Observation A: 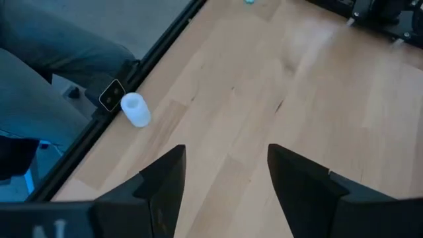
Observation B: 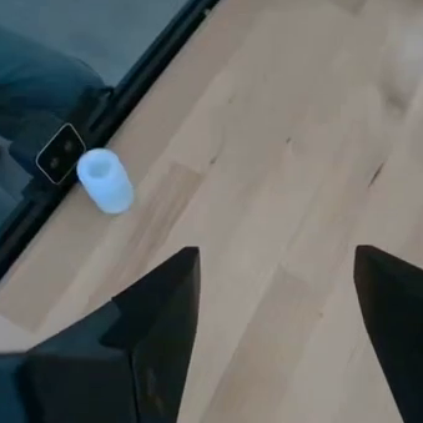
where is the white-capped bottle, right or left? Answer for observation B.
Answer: left
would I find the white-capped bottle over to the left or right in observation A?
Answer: left
